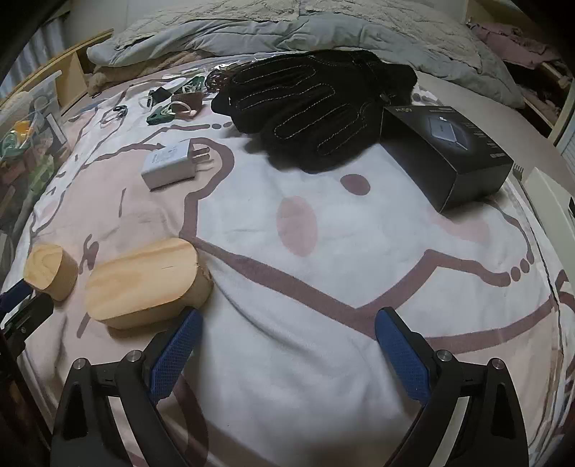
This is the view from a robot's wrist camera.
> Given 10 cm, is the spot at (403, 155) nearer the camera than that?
nope
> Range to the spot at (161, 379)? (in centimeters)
Estimated at 6.2 cm.
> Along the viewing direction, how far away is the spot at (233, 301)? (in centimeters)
I'd estimate 11.4 cm.
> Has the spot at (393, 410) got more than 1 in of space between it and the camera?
yep
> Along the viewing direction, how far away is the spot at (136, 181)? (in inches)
Close to 6.7 in.
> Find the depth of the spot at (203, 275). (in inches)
It's roughly 4.4 in from the lens.
